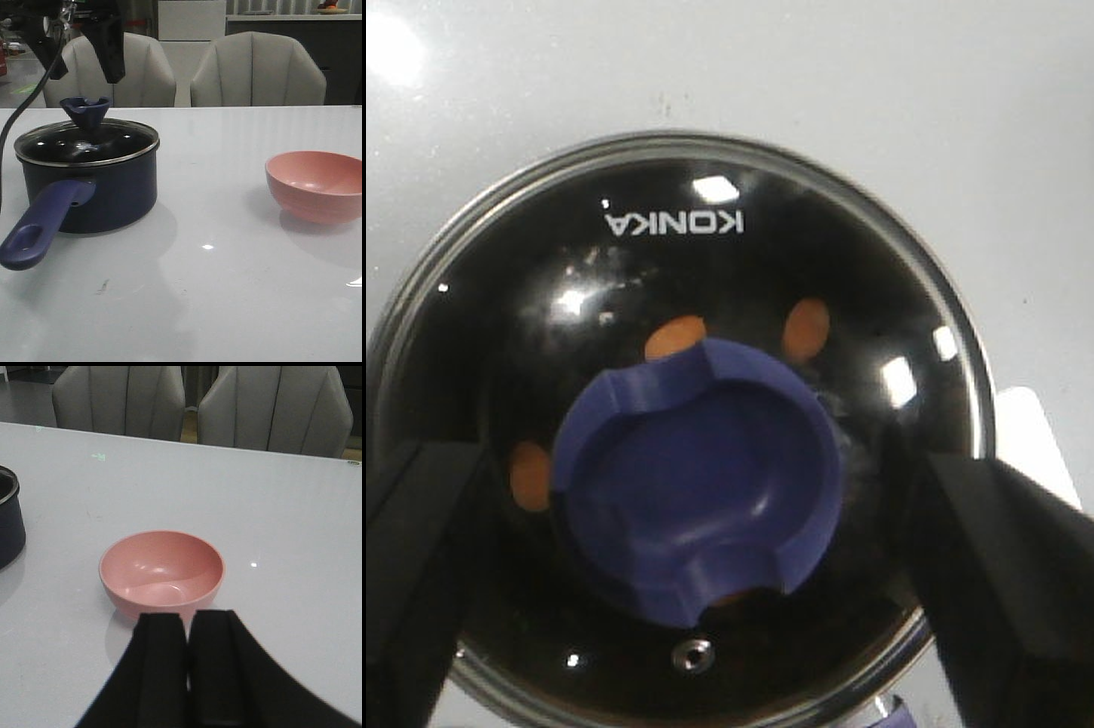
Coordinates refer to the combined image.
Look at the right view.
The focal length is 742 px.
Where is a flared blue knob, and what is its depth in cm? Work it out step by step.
Pixel: (697, 479)
Edge pixels: (558, 531), (838, 432)
Span in the image = √((838 - 558)² + (531 - 432)²) = 297 px
True span ≈ 6.1 cm
Distance from the camera = focal length · true span / span in the image = 742 · 6.1 / 297 = 15.2 cm
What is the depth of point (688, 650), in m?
0.196
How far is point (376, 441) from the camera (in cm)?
19.7
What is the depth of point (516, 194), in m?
0.199
